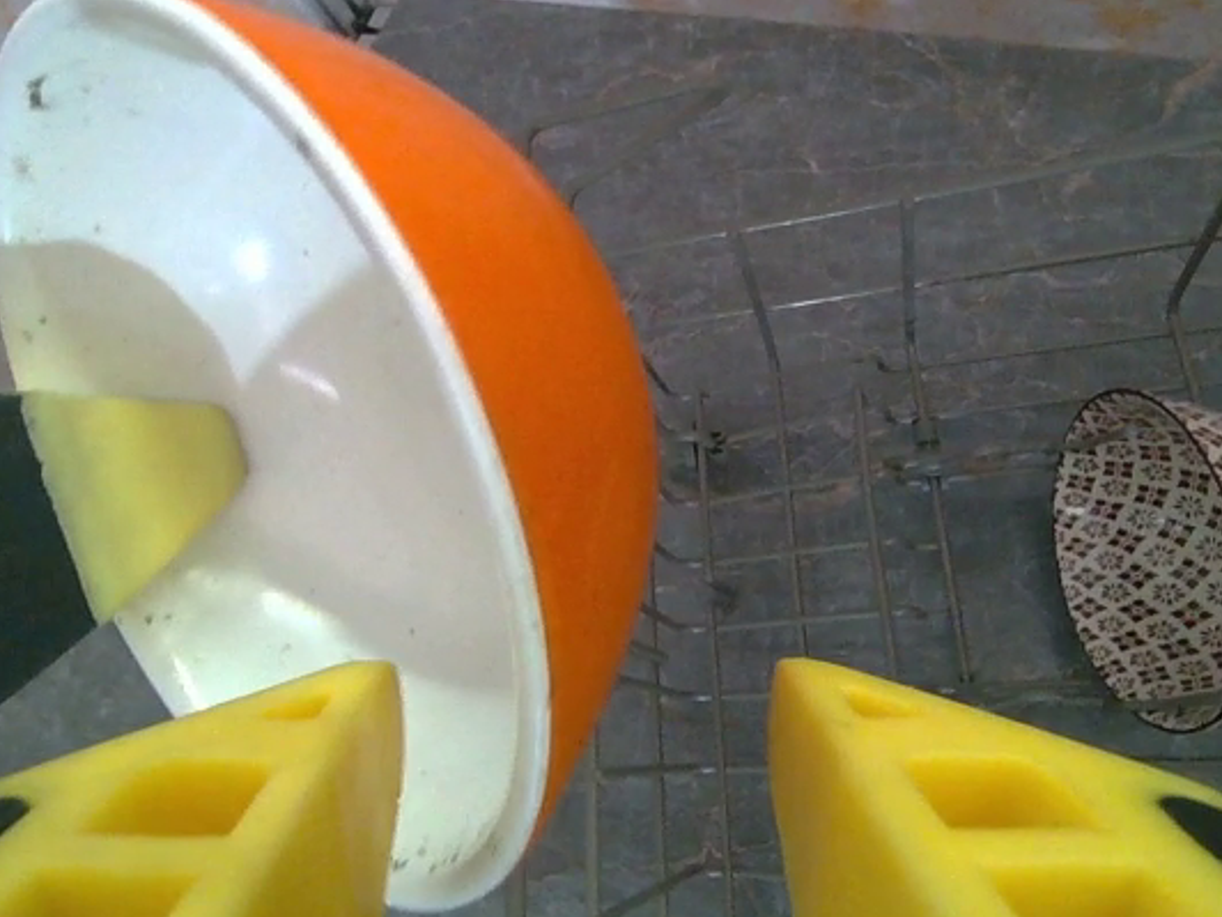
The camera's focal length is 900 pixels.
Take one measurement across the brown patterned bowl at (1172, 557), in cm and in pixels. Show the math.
Actual size ~ 11.0 cm
Opposite edges: (1180, 401), (1180, 731)
Size in pixels = 731 - 401 = 330 px
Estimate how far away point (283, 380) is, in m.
0.156
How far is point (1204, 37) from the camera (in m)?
0.461
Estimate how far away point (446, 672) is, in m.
0.143
